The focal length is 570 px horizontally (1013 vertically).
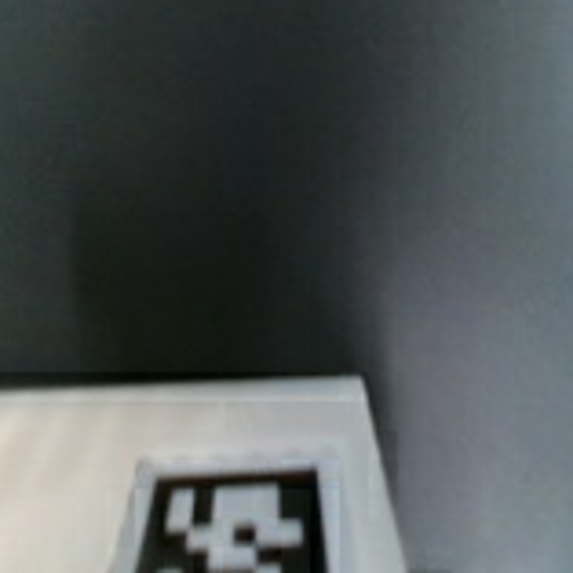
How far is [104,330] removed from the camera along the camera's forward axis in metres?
0.086

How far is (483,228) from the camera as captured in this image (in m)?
0.083

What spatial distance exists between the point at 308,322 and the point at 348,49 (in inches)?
0.90

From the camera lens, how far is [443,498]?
0.090 meters

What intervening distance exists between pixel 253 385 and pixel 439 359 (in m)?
0.028

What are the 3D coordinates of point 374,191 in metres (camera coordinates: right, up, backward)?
(0.013, 0.008, -0.082)

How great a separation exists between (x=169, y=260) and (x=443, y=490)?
0.047 m

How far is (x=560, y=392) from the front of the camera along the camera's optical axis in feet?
0.287

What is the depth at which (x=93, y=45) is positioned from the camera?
0.260ft

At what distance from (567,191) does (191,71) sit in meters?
0.054

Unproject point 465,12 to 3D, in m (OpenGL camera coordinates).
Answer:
(0.024, 0.021, -0.078)

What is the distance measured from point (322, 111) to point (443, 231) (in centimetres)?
2.0

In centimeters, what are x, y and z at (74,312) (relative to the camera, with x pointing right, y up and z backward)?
(-3.1, -0.2, -8.6)

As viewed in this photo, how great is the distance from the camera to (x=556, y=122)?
0.081m

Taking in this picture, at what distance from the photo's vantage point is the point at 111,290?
85 millimetres

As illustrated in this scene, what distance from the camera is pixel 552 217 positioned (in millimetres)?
83

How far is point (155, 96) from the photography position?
0.264 ft
